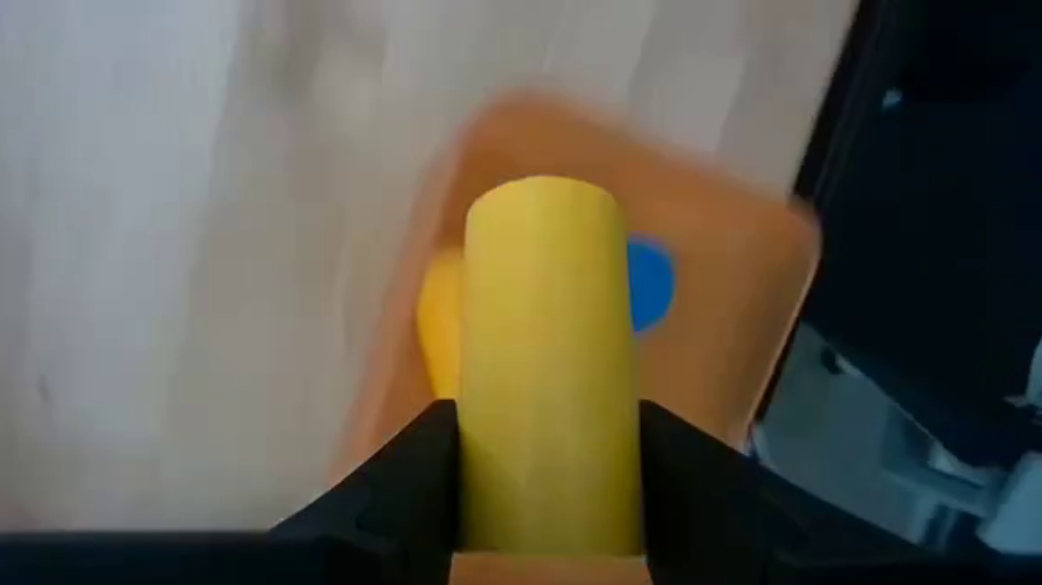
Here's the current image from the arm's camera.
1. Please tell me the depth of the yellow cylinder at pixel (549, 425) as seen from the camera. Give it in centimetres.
8.4 cm
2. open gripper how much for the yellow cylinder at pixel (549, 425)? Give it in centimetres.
2.8 cm
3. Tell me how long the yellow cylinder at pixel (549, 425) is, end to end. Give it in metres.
0.058 m
